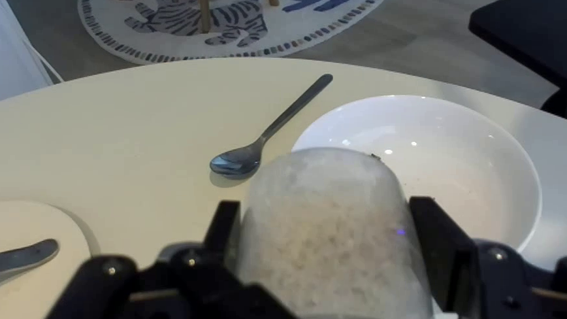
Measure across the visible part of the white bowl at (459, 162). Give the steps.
Physical size ≈ 16.6 cm
Edge pixels: (337, 108), (540, 206)
Size in pixels = √((540 − 337)² + (206 − 108)²) = 225 px
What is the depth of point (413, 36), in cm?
175.6
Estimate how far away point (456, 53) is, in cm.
165.9
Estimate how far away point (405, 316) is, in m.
0.125
